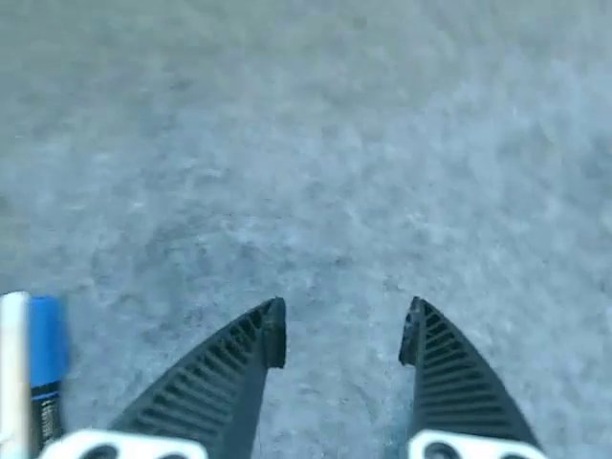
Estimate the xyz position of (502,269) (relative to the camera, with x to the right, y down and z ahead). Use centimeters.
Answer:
(7.3, 1.5, 17.0)

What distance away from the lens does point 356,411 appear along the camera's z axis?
17.6cm

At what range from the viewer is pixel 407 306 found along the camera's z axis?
0.18m

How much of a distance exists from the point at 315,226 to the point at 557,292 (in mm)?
99

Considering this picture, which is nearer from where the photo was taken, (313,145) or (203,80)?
(313,145)

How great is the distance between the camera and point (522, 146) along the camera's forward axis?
17.6 centimetres

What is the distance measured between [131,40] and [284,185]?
12.5 cm

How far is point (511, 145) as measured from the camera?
178mm

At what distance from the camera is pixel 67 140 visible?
0.23 metres

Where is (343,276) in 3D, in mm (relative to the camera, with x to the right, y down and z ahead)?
(12, 20, 184)

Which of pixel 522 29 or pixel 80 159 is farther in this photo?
pixel 80 159

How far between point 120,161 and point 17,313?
3.55 inches

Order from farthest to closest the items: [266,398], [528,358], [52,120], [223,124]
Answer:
[52,120] → [223,124] → [266,398] → [528,358]

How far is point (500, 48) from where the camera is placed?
7.33 inches

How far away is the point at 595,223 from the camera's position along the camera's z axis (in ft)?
0.54

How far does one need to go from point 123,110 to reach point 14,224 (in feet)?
0.28

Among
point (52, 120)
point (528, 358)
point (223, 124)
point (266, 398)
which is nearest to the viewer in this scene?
point (528, 358)

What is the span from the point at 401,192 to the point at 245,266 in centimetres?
7.7

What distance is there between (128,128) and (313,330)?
0.468 ft

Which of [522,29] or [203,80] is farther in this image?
[203,80]

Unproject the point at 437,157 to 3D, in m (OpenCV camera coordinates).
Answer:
(0.051, -0.031, 0.184)

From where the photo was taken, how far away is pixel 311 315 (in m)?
0.18

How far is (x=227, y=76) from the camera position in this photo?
21.7cm
